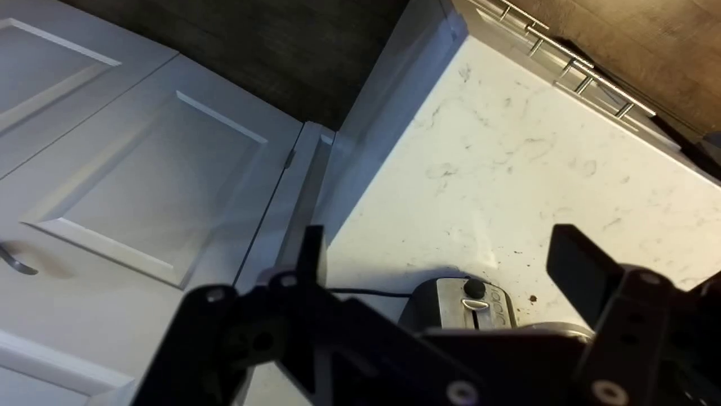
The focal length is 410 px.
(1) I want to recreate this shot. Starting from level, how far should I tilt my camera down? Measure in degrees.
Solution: 57 deg
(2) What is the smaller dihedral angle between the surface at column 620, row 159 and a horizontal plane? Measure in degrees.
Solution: 0 deg
